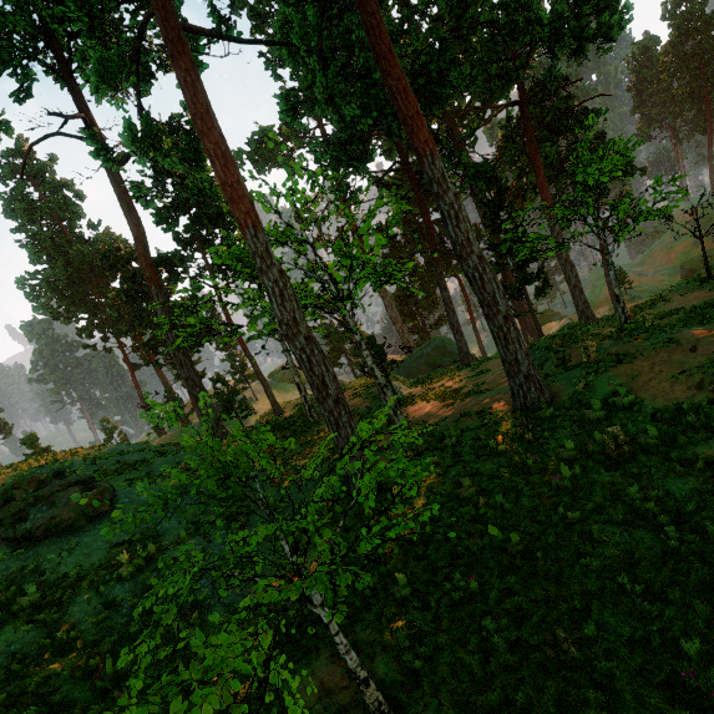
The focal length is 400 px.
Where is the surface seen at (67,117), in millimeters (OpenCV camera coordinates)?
(-12417, -10275, 17924)

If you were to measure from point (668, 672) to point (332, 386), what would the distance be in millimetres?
9447

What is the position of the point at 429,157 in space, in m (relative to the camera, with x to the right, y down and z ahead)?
(2.35, -6.38, 12.92)

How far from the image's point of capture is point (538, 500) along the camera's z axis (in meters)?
8.98

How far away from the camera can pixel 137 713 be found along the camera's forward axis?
330 cm

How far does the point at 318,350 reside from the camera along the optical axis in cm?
1236

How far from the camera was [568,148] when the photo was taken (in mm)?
36522

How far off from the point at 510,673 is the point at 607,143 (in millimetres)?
42942

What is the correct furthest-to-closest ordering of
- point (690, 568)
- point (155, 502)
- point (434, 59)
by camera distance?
1. point (434, 59)
2. point (690, 568)
3. point (155, 502)

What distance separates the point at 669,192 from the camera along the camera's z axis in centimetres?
1339

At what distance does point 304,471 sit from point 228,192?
9.25 metres

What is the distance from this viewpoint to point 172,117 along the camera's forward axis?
31.0 meters

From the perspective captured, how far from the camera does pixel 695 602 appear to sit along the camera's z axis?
5.34 m

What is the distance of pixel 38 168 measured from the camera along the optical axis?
56.2m

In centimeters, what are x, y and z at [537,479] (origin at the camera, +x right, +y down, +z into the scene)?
(457, 309, 981)

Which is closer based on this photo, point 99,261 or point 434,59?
point 434,59

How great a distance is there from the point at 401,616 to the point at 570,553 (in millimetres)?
3363

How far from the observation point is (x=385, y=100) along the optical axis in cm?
2216

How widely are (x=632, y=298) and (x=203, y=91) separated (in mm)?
50979

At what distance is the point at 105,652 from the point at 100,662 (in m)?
0.29

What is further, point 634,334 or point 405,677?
point 634,334

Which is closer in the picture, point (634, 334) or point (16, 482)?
point (16, 482)

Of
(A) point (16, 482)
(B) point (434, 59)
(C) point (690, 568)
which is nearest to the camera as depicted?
(C) point (690, 568)
